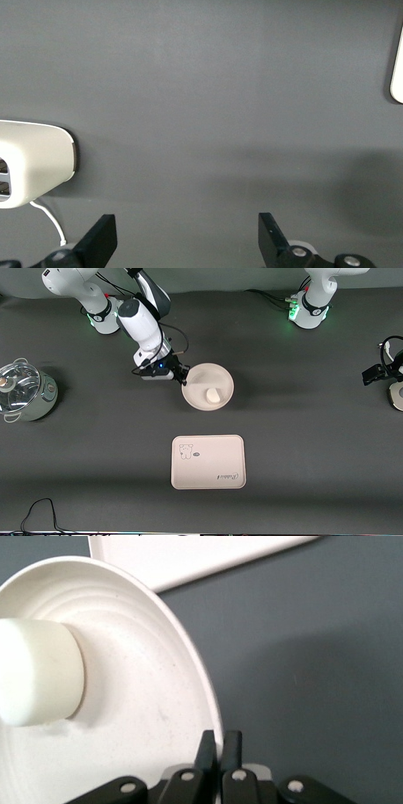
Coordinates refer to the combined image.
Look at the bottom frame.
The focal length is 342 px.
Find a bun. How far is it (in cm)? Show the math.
Position in the image: (32, 672)
Endpoints: (25, 619), (39, 724)
Span in pixels = √((39 - 25)² + (724 - 619)²) = 106 px
True span ≈ 5.7 cm
Distance from the camera = focal length × true span / span in pixels = 342 × 5.7 / 106 = 18.4 cm
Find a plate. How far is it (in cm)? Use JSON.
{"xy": [86, 705], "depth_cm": 20.2}
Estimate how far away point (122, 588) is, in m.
0.178
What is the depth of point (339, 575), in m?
0.321
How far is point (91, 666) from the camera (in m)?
0.199
